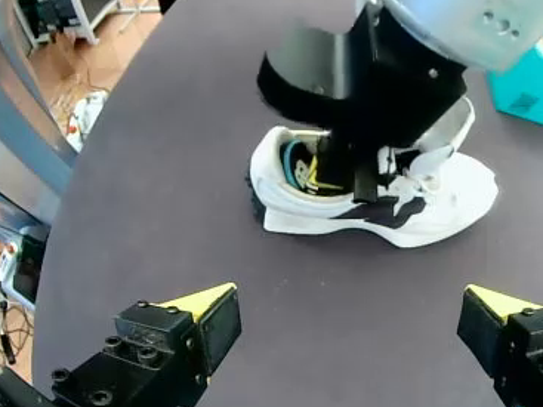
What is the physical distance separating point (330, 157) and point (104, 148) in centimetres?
34.5

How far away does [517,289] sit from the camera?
299 millimetres

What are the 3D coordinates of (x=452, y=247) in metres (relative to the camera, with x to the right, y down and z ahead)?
(0.215, 0.058, 0.330)

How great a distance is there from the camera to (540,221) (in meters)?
0.33

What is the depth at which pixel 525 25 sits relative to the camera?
81 mm

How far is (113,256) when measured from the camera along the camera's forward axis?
355mm

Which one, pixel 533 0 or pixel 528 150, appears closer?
pixel 533 0

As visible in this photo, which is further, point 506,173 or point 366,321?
point 506,173

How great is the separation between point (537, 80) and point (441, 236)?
0.980 feet

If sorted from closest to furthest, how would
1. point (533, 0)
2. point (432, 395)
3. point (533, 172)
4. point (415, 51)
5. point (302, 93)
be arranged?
point (533, 0), point (415, 51), point (302, 93), point (432, 395), point (533, 172)

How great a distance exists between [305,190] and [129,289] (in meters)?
0.24

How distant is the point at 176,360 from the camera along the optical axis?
7.4 cm

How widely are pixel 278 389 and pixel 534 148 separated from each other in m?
0.52

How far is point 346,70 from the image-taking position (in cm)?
16.3

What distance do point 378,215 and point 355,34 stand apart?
7.18 inches

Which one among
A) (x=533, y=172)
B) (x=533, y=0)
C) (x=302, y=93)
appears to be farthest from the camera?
(x=533, y=172)

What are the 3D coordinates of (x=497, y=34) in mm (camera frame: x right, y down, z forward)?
(90, -71, 90)

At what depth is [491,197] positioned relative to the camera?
296mm

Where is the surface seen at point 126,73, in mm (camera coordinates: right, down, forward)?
(-266, -212, 470)

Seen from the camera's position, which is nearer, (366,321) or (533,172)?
(366,321)

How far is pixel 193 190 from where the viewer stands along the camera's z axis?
381mm

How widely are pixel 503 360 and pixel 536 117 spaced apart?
53.2cm

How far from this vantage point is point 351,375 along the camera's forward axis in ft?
0.95
